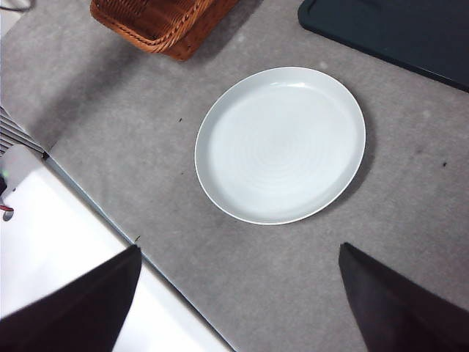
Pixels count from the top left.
Starting from the centre of the picture, which direction leads toward the dark tray at pixel (421, 36), right or left?
(a) right
(b) left
-> (a) right
Would shoving the dark tray at pixel (421, 36) rightward bring it closer to the middle of the picture?
(a) yes
(b) no
-> (b) no
